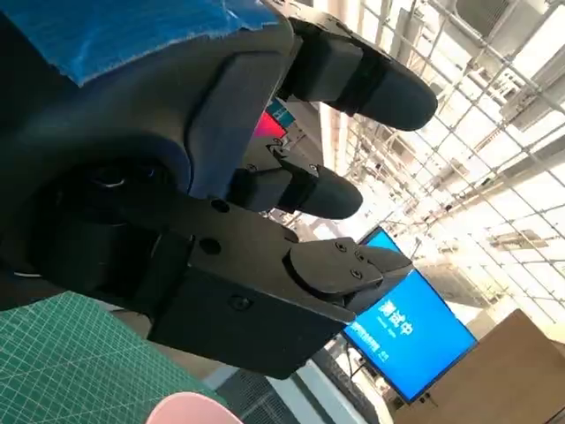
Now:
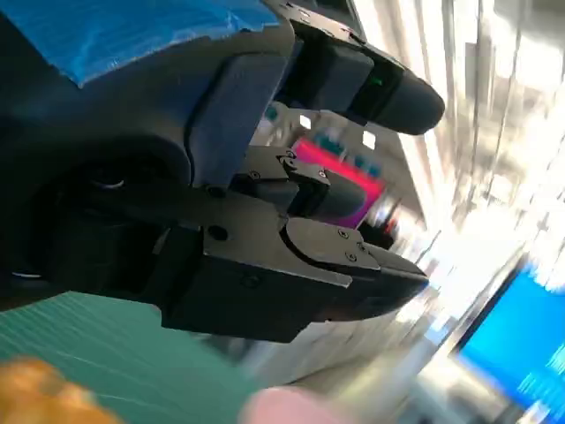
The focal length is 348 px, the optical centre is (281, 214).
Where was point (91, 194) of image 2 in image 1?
on the gripper
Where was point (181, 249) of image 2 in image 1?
on the gripper
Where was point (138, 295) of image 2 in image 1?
on the gripper
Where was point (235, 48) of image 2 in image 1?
on the gripper
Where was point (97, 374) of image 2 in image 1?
out of view
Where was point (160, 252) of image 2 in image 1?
on the gripper
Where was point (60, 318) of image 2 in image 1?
out of view
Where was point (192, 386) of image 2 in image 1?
out of view
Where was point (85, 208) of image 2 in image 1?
on the gripper
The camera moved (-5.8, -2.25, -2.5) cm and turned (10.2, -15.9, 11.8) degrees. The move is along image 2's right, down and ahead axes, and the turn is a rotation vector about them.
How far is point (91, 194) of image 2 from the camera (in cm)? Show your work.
Match in image 1: it moves with the camera, so can't triangulate
Depth ≈ 5.5 cm
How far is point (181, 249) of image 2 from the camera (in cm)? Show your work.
Match in image 1: it moves with the camera, so can't triangulate
Depth ≈ 6.4 cm
